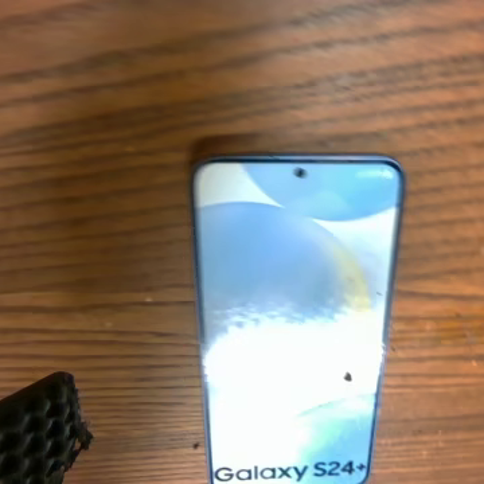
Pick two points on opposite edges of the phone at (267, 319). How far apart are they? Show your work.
True size ≈ 7.4 cm
Edges: (199, 319), (387, 319)
Size in the image = 387 - 199 = 188 px
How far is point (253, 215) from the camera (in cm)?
15.3
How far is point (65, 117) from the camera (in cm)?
14.4
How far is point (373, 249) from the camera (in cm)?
16.2
